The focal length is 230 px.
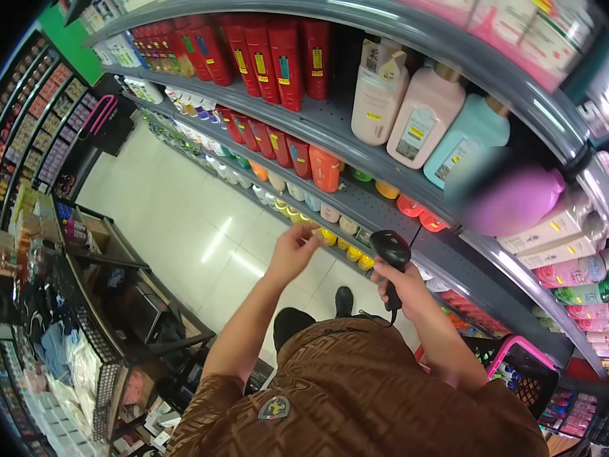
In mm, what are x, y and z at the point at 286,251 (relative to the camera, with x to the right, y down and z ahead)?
(-33, 42, 439)

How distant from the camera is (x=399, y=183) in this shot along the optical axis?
0.401 metres

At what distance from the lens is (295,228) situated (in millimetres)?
475

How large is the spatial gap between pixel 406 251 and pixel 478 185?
17.9 centimetres

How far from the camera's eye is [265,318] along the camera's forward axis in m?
0.414

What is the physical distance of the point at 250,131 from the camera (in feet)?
2.179

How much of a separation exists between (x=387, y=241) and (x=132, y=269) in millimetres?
1664

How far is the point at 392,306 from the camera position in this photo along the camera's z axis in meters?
0.420

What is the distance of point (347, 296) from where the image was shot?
4.480ft

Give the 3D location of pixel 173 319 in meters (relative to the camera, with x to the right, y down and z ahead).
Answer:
(-0.850, 0.566, 1.247)

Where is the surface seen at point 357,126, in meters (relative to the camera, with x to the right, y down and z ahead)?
(0.089, -0.179, 0.374)

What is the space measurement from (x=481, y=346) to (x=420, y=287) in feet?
2.102

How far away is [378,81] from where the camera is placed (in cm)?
25.5

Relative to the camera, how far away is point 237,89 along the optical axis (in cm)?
47.4

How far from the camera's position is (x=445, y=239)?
0.657m

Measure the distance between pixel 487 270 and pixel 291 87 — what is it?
0.799 meters
